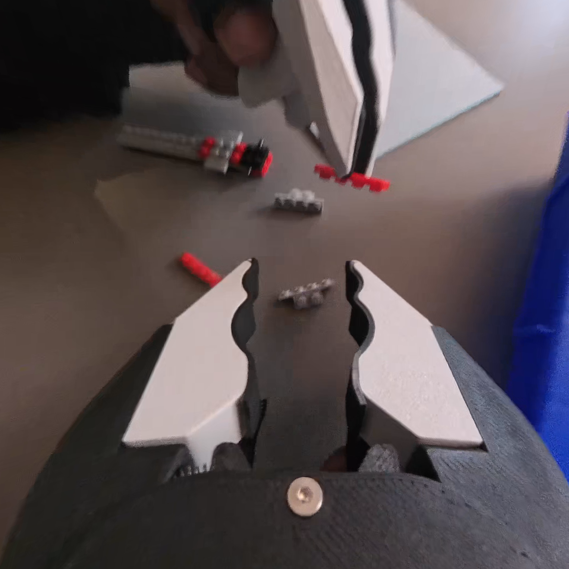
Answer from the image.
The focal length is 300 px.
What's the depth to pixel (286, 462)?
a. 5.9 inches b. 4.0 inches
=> a.
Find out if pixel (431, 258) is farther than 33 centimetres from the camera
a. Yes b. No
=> b.
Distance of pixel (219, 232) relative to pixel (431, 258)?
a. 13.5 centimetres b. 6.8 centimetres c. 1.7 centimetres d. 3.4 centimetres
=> a.
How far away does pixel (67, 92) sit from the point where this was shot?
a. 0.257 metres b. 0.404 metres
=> a.
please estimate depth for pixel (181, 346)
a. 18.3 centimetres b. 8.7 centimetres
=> b.
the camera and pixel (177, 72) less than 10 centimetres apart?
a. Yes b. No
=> b.
